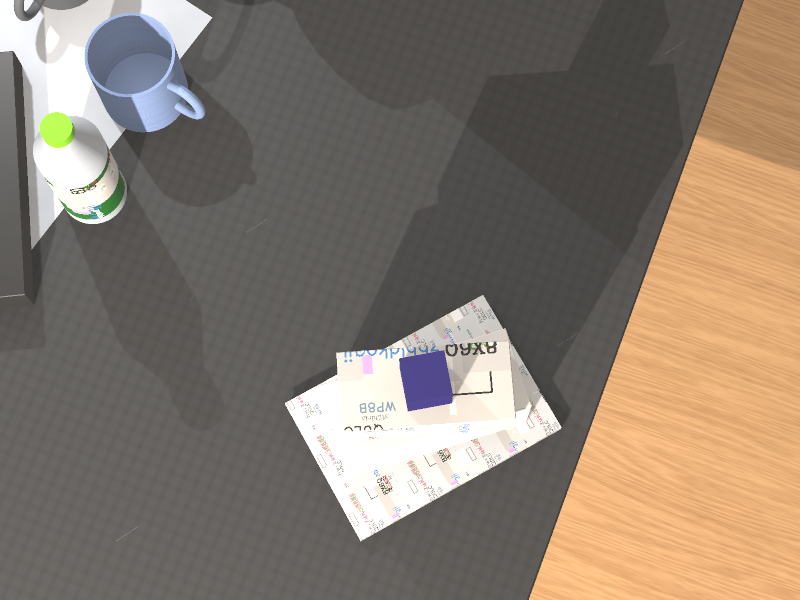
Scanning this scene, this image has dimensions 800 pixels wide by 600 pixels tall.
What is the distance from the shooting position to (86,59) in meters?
1.65

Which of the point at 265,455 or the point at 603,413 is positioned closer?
the point at 265,455

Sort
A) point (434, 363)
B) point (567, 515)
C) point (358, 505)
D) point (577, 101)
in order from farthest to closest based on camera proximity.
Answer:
point (567, 515) > point (577, 101) > point (358, 505) > point (434, 363)

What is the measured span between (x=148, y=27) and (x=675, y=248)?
40.25 inches

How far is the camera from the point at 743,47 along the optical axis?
2523 mm

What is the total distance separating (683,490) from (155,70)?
3.359ft

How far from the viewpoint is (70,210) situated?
1.68m

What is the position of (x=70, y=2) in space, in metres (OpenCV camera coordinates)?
(-0.342, -0.309, 1.754)

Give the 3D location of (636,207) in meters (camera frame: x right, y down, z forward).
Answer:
(0.239, -0.093, 1.706)

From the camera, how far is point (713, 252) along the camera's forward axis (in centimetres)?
244.3

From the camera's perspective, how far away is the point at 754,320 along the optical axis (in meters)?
2.42

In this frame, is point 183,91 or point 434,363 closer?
point 434,363

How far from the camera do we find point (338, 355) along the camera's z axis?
1.52 m

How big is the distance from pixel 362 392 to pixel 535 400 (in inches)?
8.51

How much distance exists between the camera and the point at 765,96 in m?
2.50

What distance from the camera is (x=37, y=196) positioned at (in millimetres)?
1715

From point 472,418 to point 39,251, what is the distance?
19.55 inches
